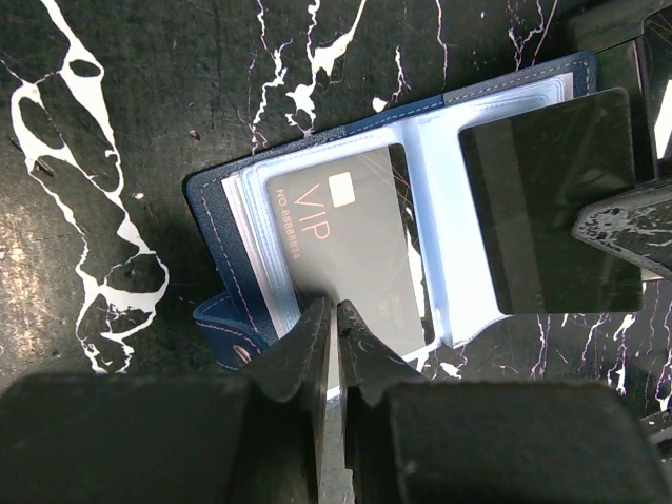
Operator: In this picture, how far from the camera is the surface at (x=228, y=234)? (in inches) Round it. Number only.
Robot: 5
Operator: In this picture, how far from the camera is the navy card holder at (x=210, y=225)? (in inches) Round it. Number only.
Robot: 5
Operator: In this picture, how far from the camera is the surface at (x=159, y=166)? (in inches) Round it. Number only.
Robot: 5
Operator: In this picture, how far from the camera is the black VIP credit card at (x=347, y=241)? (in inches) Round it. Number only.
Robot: 6
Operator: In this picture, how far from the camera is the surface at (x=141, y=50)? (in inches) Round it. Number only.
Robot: 5
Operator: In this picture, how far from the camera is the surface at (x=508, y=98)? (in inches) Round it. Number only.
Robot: 6
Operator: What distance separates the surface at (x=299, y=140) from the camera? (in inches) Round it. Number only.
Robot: 6
